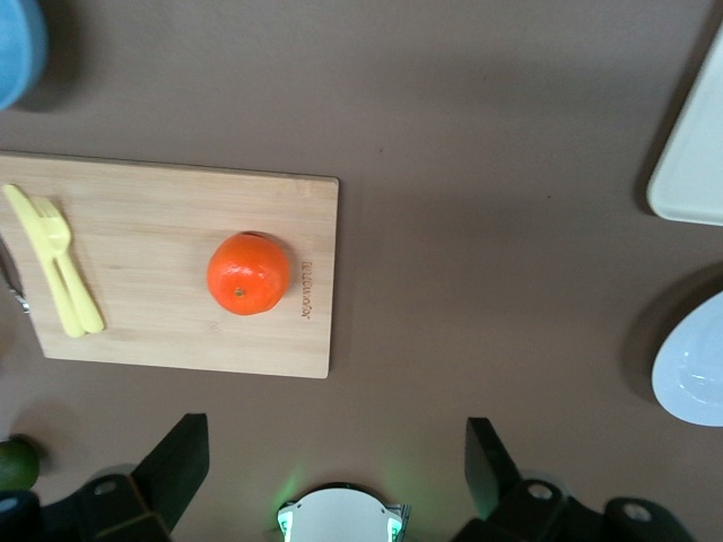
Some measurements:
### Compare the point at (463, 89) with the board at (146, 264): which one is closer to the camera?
The point at (463, 89)

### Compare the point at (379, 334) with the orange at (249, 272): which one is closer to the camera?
The orange at (249, 272)

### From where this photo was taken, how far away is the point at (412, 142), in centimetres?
39.4 centimetres

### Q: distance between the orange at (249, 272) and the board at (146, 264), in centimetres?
13.4 centimetres

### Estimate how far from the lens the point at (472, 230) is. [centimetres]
43.6 centimetres

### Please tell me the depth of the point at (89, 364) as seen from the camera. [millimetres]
523 millimetres

